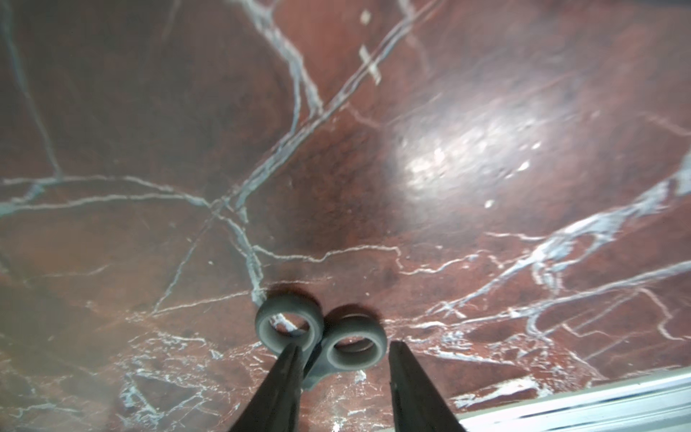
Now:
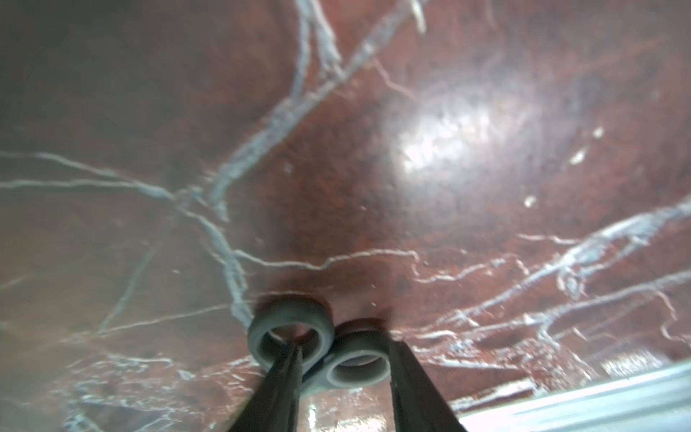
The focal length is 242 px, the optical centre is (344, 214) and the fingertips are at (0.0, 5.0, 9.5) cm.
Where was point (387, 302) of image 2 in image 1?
[379, 292]
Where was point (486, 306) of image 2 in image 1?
[469, 299]
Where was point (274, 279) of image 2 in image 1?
[284, 270]
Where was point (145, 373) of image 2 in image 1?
[184, 350]
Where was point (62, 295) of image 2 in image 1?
[130, 280]
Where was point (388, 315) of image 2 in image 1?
[381, 305]
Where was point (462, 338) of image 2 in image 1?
[453, 330]
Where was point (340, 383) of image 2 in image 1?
[343, 366]
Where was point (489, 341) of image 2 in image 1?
[479, 333]
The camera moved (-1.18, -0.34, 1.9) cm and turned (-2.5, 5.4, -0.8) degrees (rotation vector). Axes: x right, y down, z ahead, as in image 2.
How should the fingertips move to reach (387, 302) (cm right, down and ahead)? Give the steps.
In image 1: (379, 292)
Lens distortion: small
Corrected for the turn = (379, 292) rotated by (2.5, -5.4, 0.8) degrees = (355, 280)
Parallax in x = 355 − 387 = -32 px
Pixels from centre = 355 − 344 = 11 px
Depth = (focal length × move right − pixels from centre × move ahead) / parallax = (242 × (-1.18) − 11 × 1.9) / (-32) = (-285.56 − 20.9) / (-32) = -306.46 / (-32) = 9.6 cm
Right of the camera ≈ 1.7 cm
Down from the camera ≈ 3.3 cm
From the fingertips = (right, down, depth) − fingertips = (1.7, 3.3, 9.6) − (0.0, 5.0, 9.5) = (1.7, -1.7, 0.1) cm
Between the fingers? maybe
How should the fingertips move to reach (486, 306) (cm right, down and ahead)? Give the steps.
In image 1: (469, 299)
Lens distortion: small
Corrected for the turn = (469, 299) rotated by (2.5, -5.4, 0.8) degrees = (439, 286)
Parallax in x = 439 − 486 = -47 px
Pixels from centre = 439 − 344 = 95 px
Depth = (focal length × move right − pixels from centre × move ahead) / parallax = (242 × (-1.18) − 95 × 1.9) / (-47) = (-285.56 − 180.5) / (-47) = -466.06 / (-47) = 9.9 cm
Right of the camera ≈ 5.8 cm
Down from the camera ≈ 3.5 cm
From the fingertips = (right, down, depth) − fingertips = (5.8, 3.5, 9.9) − (0.0, 5.0, 9.5) = (5.8, -1.5, 0.4) cm
Between the fingers? no
